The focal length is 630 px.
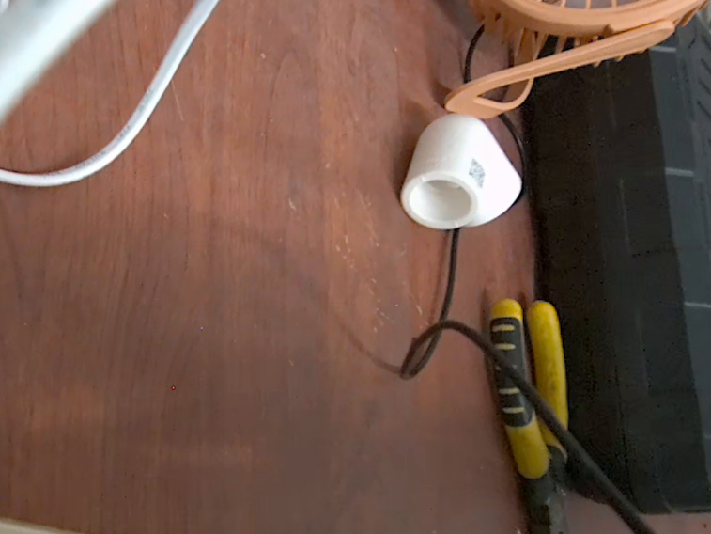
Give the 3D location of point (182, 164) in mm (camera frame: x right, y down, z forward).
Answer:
(-56, -31, 202)

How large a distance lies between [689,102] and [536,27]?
0.364ft

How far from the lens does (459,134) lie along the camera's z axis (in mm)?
305

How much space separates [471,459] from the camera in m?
0.319

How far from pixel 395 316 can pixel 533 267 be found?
0.457 ft

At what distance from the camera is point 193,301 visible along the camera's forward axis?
0.646ft

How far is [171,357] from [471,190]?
15.8cm

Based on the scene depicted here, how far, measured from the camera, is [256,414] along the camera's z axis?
21.2 centimetres

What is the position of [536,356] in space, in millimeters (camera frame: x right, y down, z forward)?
(87, 45, 373)

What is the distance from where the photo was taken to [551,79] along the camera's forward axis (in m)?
0.421

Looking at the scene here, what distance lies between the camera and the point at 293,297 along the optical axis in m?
0.236

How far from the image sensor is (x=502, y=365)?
1.089 ft

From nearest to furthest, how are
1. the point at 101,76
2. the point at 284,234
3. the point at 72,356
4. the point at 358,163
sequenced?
the point at 72,356
the point at 101,76
the point at 284,234
the point at 358,163

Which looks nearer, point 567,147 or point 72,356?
point 72,356

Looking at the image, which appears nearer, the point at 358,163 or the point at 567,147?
the point at 358,163

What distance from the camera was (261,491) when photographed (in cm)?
20.8

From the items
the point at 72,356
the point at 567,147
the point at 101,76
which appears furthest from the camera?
the point at 567,147

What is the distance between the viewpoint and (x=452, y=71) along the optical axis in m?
0.362

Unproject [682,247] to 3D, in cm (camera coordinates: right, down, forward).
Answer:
(14.7, -0.7, 37.1)

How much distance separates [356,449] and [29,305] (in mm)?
144

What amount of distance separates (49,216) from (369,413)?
151 mm

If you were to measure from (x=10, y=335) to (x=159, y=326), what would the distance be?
1.91 inches
